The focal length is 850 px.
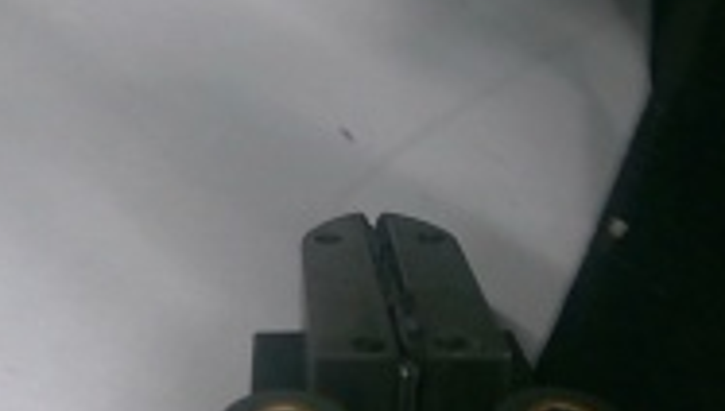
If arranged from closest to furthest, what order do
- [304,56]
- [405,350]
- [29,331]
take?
[405,350] < [29,331] < [304,56]

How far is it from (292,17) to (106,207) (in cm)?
4.9

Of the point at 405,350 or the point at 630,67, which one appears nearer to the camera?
the point at 405,350

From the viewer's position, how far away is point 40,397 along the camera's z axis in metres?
0.108

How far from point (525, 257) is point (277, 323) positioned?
38 millimetres

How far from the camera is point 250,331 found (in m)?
0.116

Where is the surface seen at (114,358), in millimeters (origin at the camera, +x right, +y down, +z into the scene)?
(-34, 21, 112)

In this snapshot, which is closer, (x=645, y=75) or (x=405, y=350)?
(x=405, y=350)

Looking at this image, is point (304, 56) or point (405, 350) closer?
point (405, 350)

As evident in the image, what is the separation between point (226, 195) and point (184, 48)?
32 millimetres

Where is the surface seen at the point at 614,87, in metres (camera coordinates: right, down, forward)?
(0.042, -0.020, 0.147)

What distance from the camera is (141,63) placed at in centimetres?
14.1

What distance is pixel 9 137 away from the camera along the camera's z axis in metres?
0.130

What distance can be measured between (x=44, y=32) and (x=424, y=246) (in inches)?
3.41

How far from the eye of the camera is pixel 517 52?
0.491 feet

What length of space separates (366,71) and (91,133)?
4.7 cm

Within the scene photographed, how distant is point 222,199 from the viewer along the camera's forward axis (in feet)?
0.418

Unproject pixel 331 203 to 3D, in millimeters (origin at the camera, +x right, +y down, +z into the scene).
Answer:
(-5, 0, 129)

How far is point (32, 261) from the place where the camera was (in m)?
0.118

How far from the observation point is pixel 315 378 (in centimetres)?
7.5

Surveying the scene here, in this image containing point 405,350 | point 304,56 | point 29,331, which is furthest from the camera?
point 304,56

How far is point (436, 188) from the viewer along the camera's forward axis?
0.433ft

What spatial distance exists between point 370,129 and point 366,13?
2.6 cm
